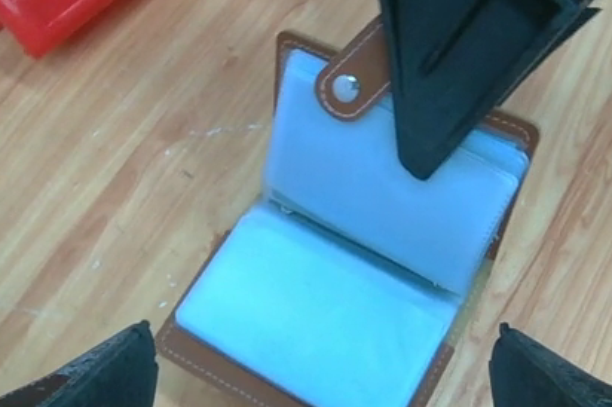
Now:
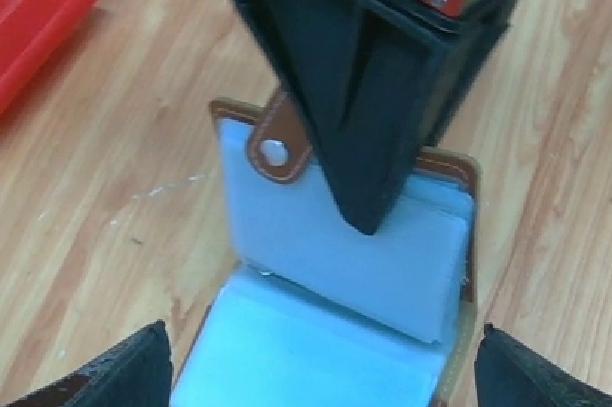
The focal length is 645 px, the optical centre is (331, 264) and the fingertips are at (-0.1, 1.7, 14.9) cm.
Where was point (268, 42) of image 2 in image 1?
out of view
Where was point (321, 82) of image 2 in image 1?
[421, 26]
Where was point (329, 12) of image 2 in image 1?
out of view
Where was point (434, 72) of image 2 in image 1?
[557, 28]
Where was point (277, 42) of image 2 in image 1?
out of view
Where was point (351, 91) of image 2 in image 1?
[452, 39]
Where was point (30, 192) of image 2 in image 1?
[88, 109]
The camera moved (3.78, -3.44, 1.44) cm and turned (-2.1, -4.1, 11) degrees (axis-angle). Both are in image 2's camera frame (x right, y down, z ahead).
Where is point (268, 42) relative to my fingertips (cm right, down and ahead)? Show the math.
Same point in image 1: out of view, so can't triangulate
Estimated depth ≈ 17.5 cm
Right of the camera = (x - centre x) × depth / focal length = (268 - 331) × 17.5 / 645 = -1.7 cm
Down from the camera = (y - centre y) × depth / focal length = (42 - 264) × 17.5 / 645 = -6.0 cm
Offset = (right, down, depth) - fingertips = (-1.7, -6.0, 17.5) - (-0.1, 1.7, 14.9) = (-1.6, -7.7, 2.6) cm
Would the fingertips close on that exact spot? no
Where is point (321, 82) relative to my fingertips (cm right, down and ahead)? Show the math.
Same point in image 1: (421, 26)
Lens distortion: small
With the camera's turn undone = (421, 26) rotated by (2.1, 4.1, -11) degrees = (419, -21)
Disparity in y = -21 - 82 = -103 px
Pixels from centre = -21 - 264 = -285 px
Depth = (focal length × move down - pixels from centre × move ahead) / disparity = (645 × (-3.44) - (-285) × 1.44) / (-103) = (-2218.8 - (-410.4)) / (-103) = -1808.4 / (-103) = 17.6 cm
Right of the camera = (x - centre x) × depth / focal length = (321 - 331) × 17.6 / 645 = -0.3 cm
Down from the camera = (y - centre y) × depth / focal length = (82 - 264) × 17.6 / 645 = -5.0 cm
Offset = (right, down, depth) - fingertips = (-0.3, -5.0, 17.6) - (-0.1, 1.7, 14.9) = (-0.2, -6.7, 2.7) cm
Would the fingertips close on that exact spot? no
